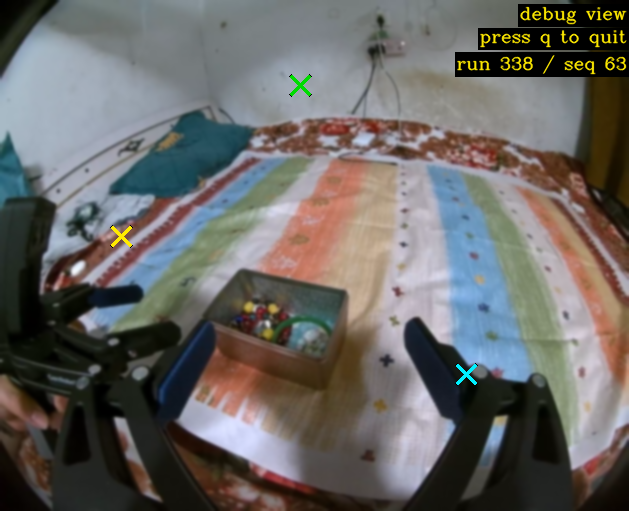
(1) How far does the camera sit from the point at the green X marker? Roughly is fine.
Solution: I'd estimate 38 inches.
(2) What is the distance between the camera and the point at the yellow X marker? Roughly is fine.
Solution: The camera is 20 inches from the point at the yellow X marker.
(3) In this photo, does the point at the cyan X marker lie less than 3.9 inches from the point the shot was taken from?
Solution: Yes
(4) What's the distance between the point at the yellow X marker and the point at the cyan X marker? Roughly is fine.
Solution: About 29 inches, straight-line.
